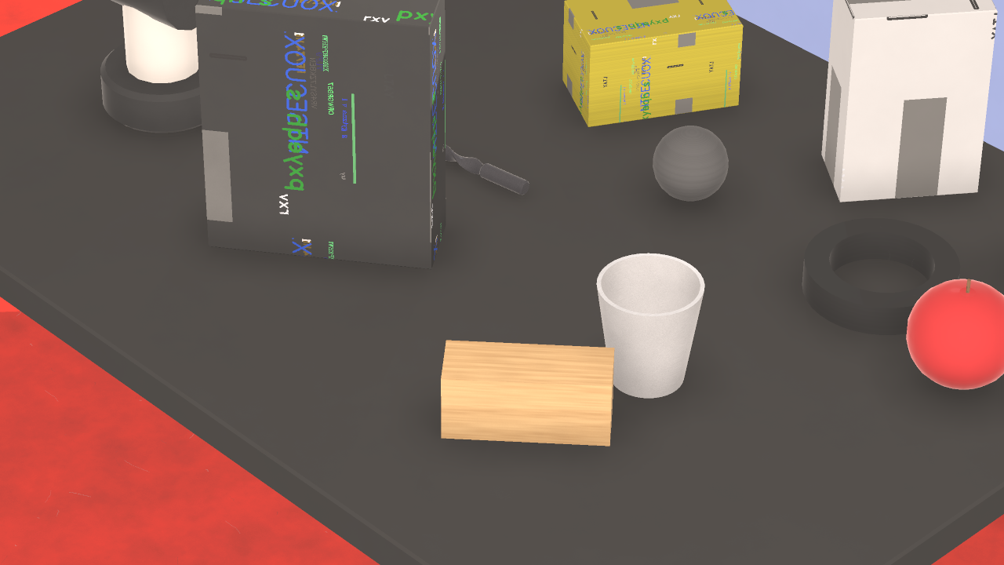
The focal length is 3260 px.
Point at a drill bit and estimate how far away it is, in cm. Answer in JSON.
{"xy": [489, 172], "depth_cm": 246.6}
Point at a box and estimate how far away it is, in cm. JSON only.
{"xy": [650, 57], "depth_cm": 251.3}
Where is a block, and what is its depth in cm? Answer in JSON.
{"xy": [527, 392], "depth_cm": 219.1}
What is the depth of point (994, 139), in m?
3.011
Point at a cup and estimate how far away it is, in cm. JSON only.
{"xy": [649, 320], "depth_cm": 220.4}
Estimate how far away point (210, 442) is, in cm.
225.4
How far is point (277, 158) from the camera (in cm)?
234.4
